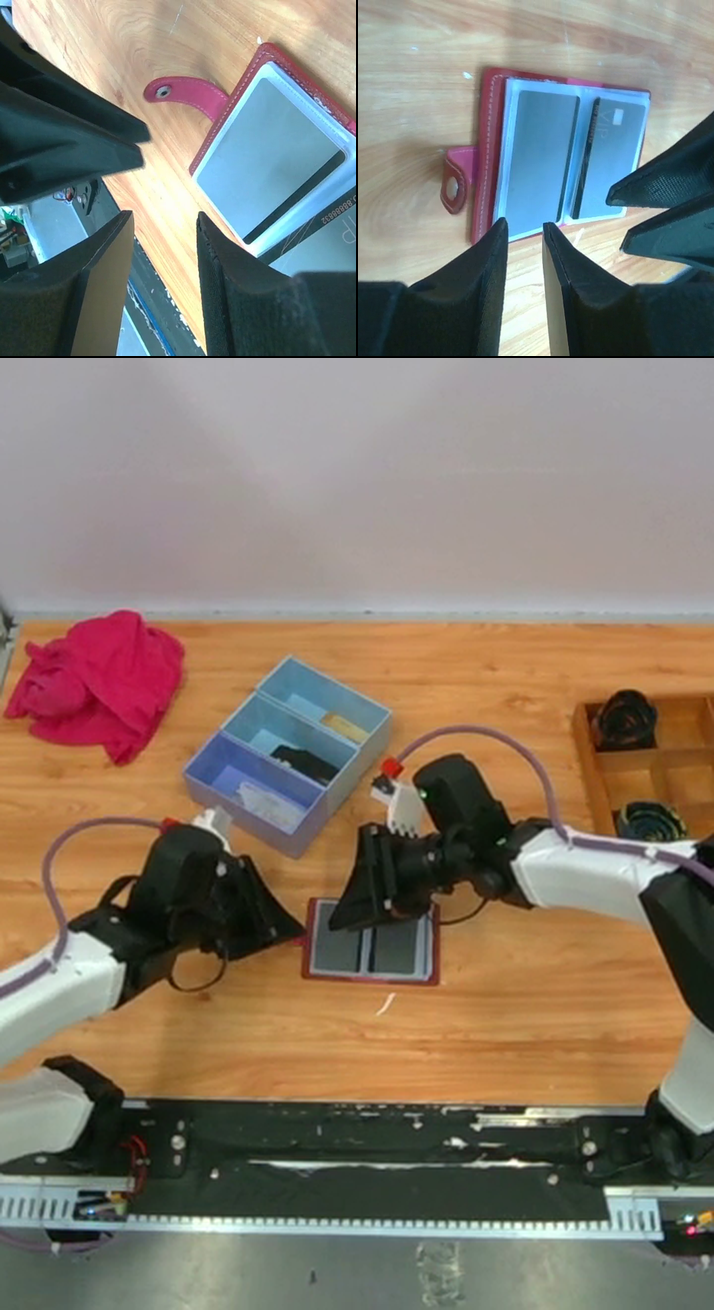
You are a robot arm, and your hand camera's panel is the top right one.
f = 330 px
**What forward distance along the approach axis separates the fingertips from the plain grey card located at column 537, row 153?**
~59 mm

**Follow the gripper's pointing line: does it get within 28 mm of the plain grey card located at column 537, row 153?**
yes

